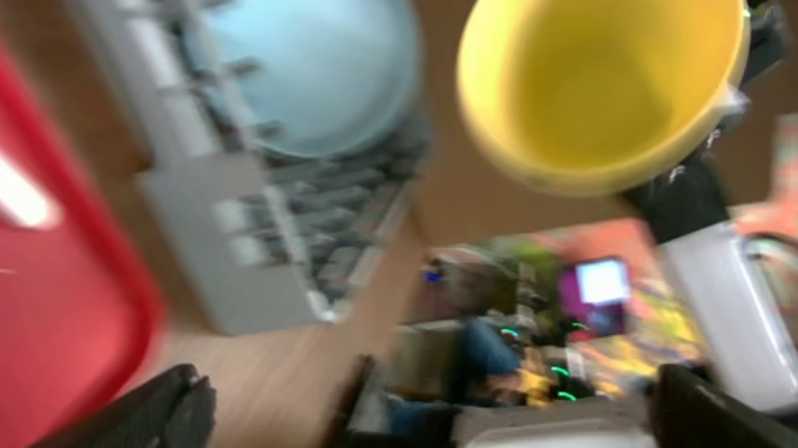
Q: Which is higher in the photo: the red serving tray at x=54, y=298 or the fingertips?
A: The red serving tray at x=54, y=298
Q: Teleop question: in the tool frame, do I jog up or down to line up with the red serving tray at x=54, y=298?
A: down
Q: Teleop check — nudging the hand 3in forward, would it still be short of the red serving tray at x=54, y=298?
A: Yes
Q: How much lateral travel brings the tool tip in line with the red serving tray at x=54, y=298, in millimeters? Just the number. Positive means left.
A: 229
